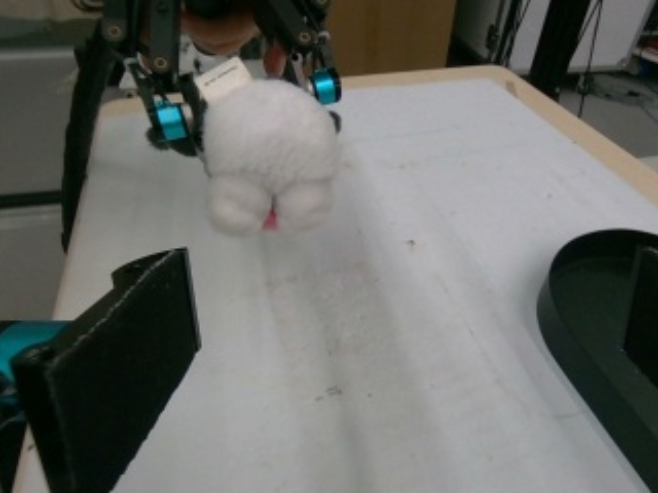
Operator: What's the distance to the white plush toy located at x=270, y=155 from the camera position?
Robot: around 14.2 centimeters
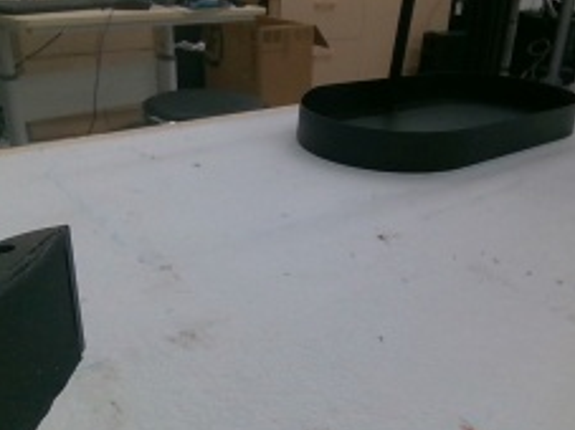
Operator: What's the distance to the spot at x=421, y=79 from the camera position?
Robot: around 58.0 centimeters
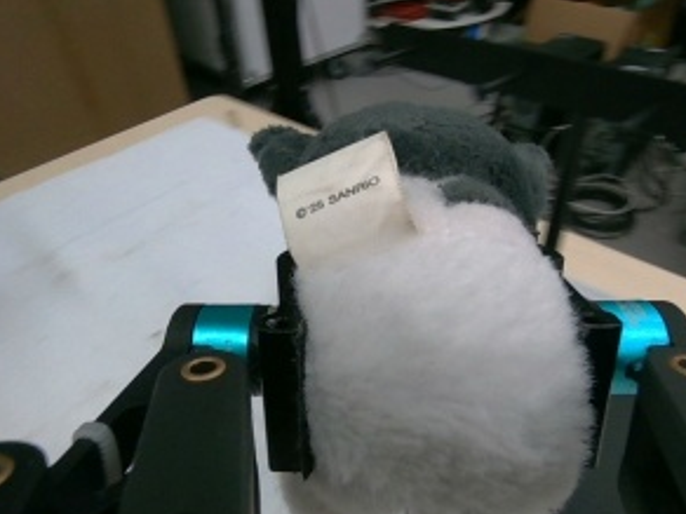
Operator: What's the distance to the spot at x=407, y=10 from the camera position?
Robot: around 273.9 centimeters
